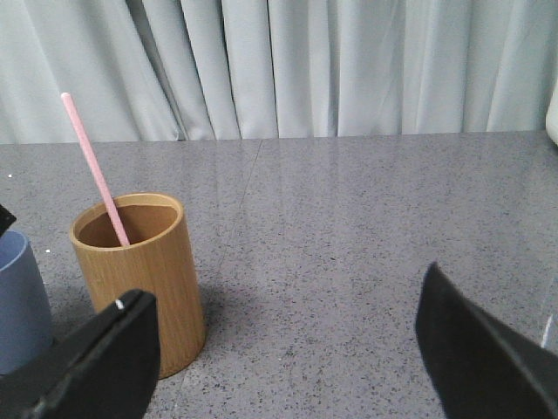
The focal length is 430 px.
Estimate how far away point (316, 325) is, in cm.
39.0
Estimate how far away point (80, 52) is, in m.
0.747
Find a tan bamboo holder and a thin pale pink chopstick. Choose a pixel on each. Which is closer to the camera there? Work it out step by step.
Tan bamboo holder: at (155, 265), depth ≈ 30.2 cm
Thin pale pink chopstick: at (66, 98), depth ≈ 33.8 cm
Depths: 30.2 < 33.8
Closer to the camera: tan bamboo holder
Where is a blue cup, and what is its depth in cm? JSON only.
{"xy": [26, 318], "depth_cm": 34.6}
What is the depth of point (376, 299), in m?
0.413
